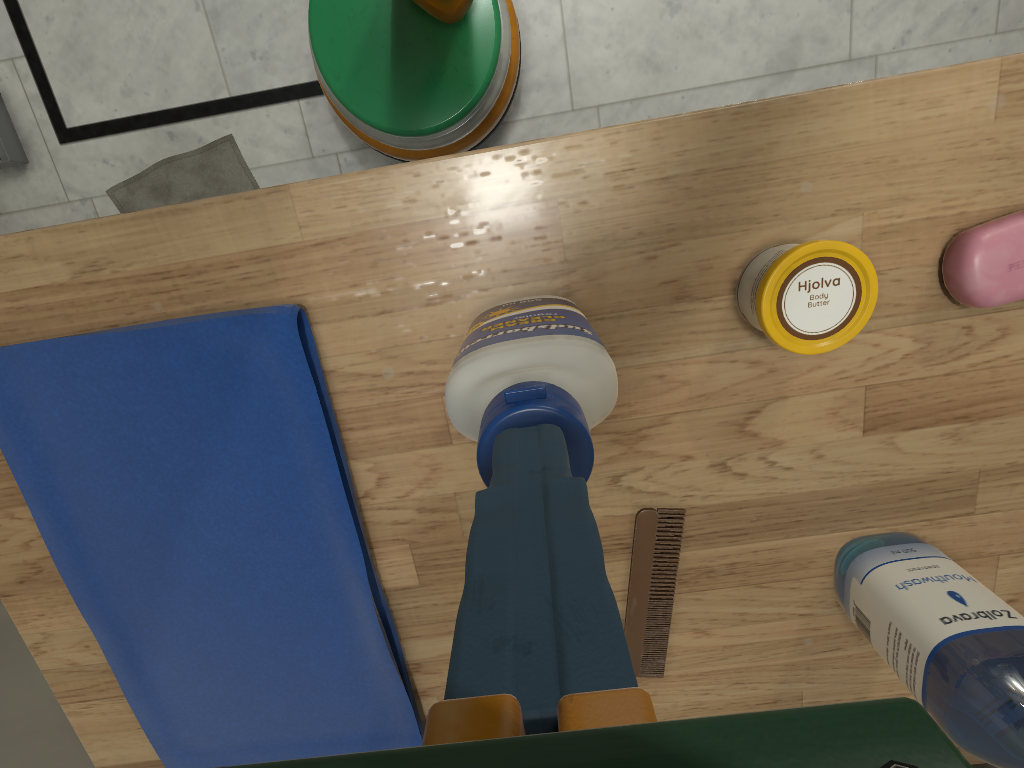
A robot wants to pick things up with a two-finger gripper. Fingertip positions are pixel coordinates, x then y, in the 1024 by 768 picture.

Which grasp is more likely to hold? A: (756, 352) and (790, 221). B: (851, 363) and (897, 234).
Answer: A

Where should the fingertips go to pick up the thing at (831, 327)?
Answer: [[766, 354], [822, 223]]

